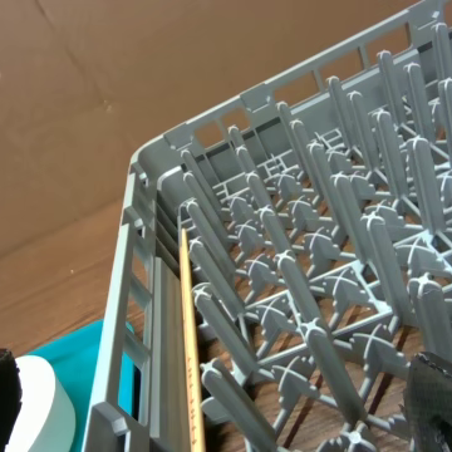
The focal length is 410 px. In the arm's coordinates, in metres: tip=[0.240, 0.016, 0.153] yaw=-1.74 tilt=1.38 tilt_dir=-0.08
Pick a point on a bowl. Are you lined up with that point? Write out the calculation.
Bowl: pixel (45, 402)
Going straight down, the gripper lands: below the image
Offset right in the image ≈ -0.191 m
Offset up in the image ≈ 0.101 m
Image right, in the arm's axes = (cos(yaw), sin(yaw)) = (cos(-1.74), sin(-1.74)) = (-0.168, -0.986)
Image up, in the arm's axes = (-sin(yaw), cos(yaw)) = (0.986, -0.168)
Move = offset right × image right + offset up × image up = -0.191 × (-0.168, -0.986) + 0.101 × (0.986, -0.168) = (0.132, 0.171) m
New position = tip + move = (0.240, 0.016) + (0.132, 0.171) = (0.372, 0.187) m
Length of the move = √(0.132² + 0.171²) = 0.216 m
Lined up (within 0.02 m)? 0.216 ≥ 0.02, so no
